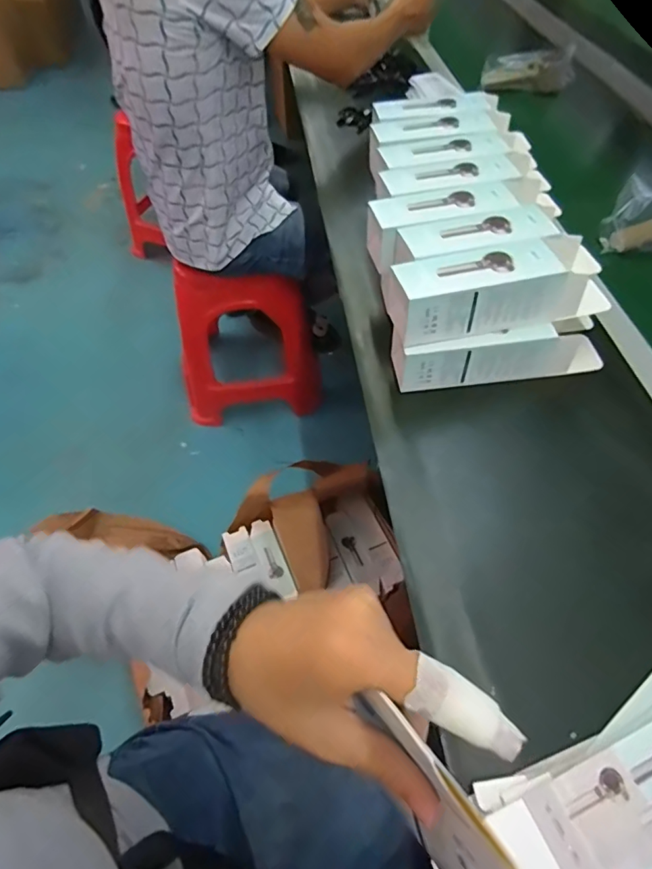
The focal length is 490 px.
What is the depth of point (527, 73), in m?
0.989
